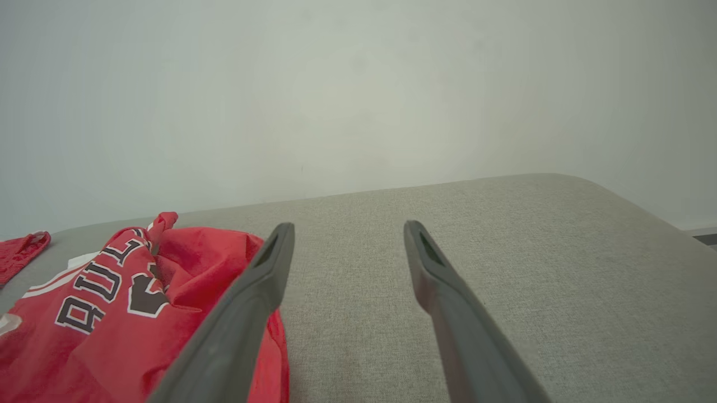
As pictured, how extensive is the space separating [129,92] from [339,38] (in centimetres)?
45.9

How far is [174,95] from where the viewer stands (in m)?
0.562

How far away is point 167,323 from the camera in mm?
188

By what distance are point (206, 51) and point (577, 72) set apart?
71.6 centimetres

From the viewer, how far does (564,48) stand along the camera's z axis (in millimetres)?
492

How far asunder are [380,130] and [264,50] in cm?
27.0

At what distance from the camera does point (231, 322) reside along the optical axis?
2.69 inches

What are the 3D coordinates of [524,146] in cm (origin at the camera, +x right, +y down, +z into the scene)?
(34.8, -16.5, 57.5)

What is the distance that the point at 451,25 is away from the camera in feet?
1.601

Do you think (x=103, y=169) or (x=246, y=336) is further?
(x=103, y=169)

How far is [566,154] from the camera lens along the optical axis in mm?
578

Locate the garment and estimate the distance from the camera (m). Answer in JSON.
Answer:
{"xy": [112, 313], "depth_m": 0.202}

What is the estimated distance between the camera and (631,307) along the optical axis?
0.200 meters

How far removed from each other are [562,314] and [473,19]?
520mm

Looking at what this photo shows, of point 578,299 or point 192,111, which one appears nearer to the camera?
point 578,299

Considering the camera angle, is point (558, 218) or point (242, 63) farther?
point (242, 63)

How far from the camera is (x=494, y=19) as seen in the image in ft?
1.576

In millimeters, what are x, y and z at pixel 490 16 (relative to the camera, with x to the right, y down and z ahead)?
(233, -372, 479)
